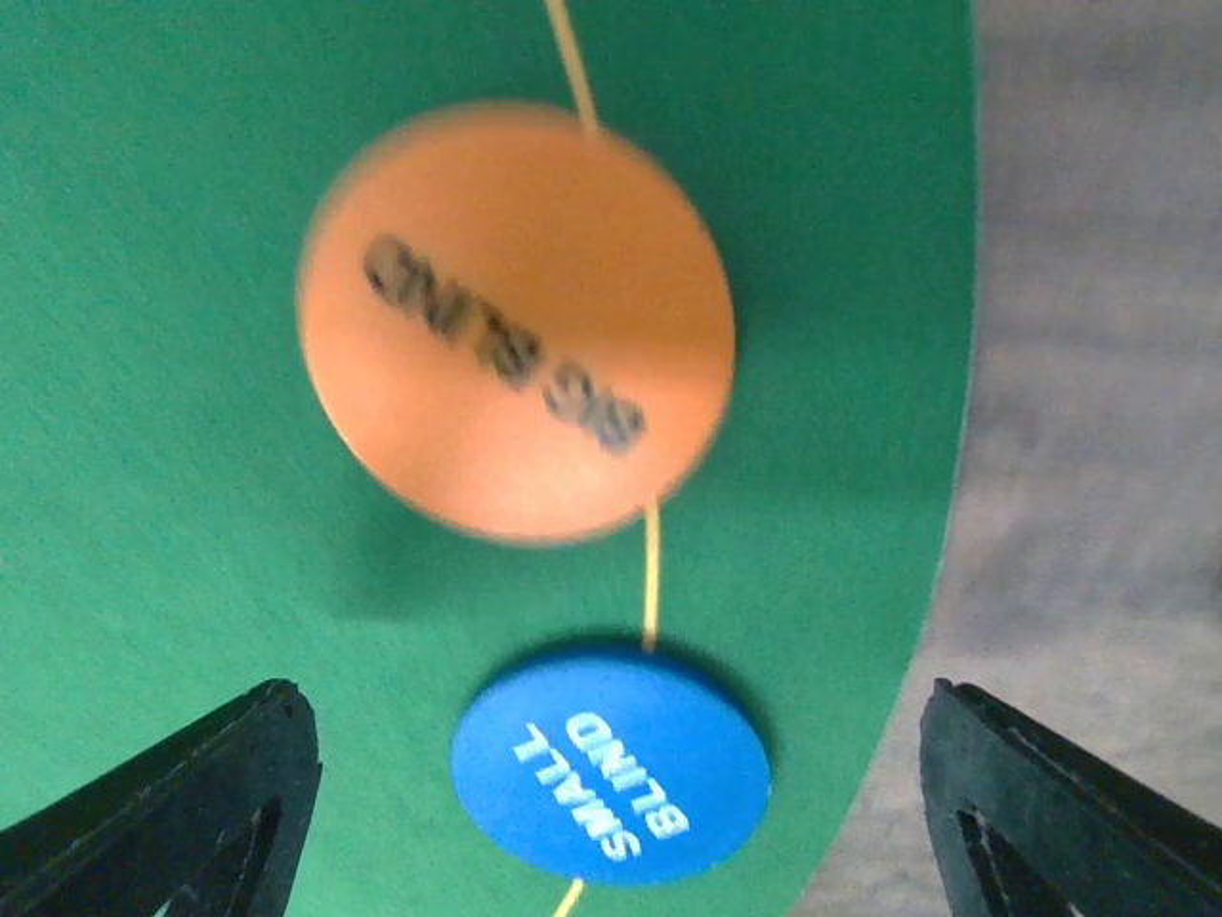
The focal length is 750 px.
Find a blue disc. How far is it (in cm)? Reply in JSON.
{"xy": [608, 765], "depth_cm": 11.1}
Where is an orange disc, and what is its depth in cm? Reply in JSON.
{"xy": [516, 314], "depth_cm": 8.3}
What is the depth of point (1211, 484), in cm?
8.9
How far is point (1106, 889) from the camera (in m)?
0.064
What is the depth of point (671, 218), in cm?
7.8
